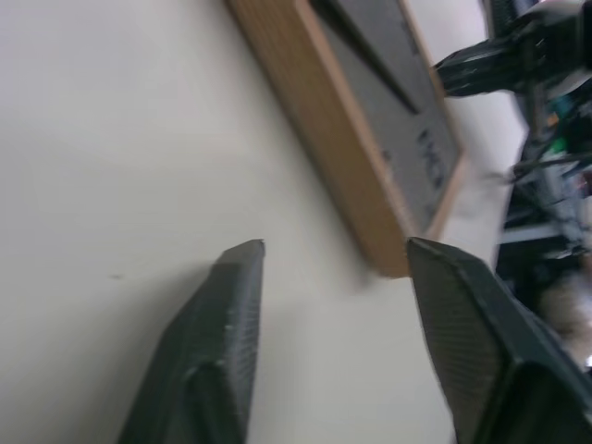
- pixel 340,232/pixel 100,309 farther from lens: Pixel 340,232.
- sensor-to-pixel 247,101 distance: 12.8 cm.
- less depth (pixel 355,278 vs pixel 256,36): Pixel 256,36.
- depth to pixel 118,286: 8.4 cm.
- sensor-to-pixel 256,312 distance: 8.1 cm.
- pixel 100,309 → pixel 355,278 length: 9.9 cm.
